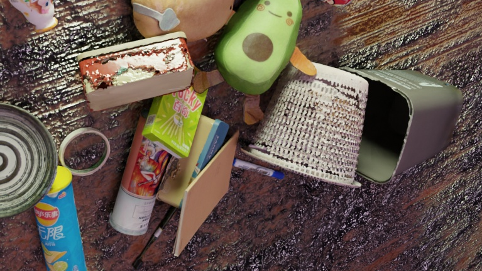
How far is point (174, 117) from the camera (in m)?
0.932
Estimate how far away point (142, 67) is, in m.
0.832
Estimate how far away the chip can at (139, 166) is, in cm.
100.2
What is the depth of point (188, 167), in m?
0.980
